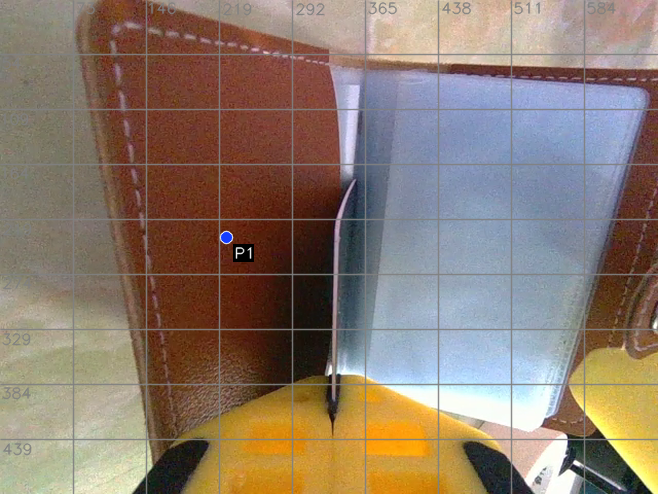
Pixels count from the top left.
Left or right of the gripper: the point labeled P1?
Left, judging by the image.

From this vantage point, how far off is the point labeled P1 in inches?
Its depth is about 3.3 inches.

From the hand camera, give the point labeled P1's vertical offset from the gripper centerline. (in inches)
A correction of 1.3 inches up.

